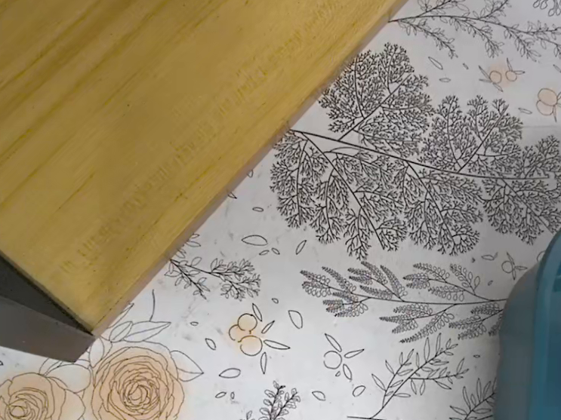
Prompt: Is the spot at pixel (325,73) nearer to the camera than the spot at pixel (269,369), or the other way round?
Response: the spot at pixel (269,369)

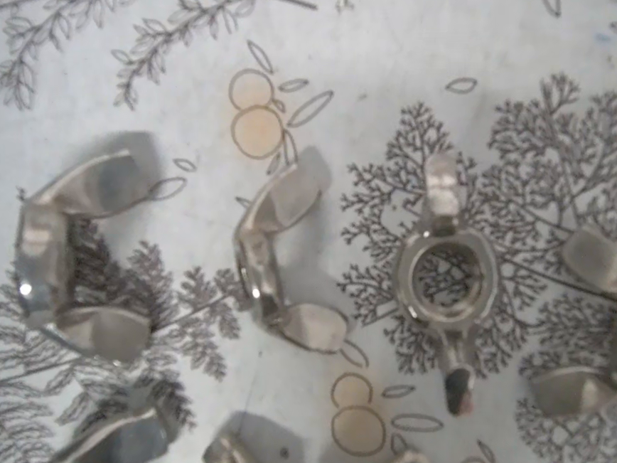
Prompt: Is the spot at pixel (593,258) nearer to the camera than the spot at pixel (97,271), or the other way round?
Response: the spot at pixel (593,258)

